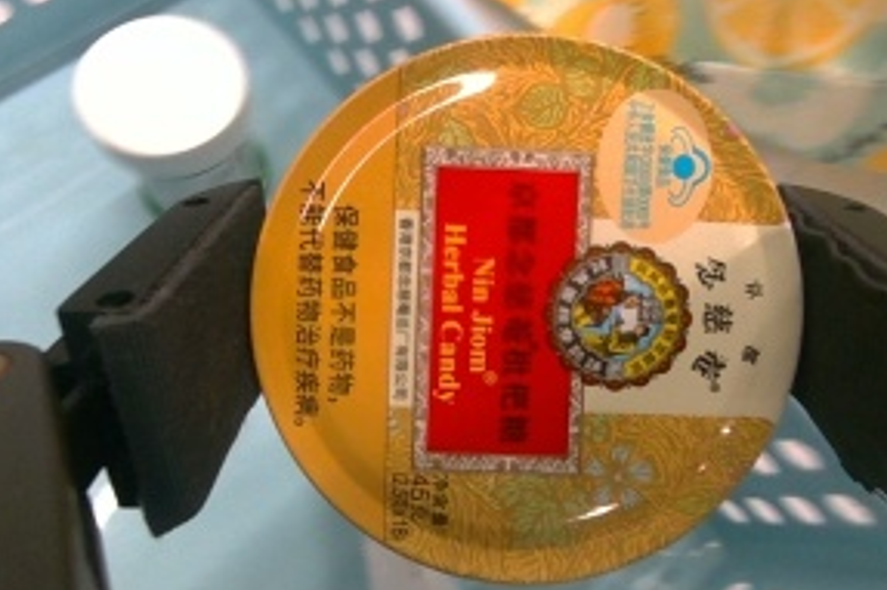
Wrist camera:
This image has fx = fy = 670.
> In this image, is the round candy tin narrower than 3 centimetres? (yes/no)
No
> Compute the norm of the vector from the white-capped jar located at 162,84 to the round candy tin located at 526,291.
Around 13.2 centimetres
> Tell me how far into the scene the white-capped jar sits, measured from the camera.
Around 16.6 centimetres
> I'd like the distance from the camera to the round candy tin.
Around 7.7 centimetres
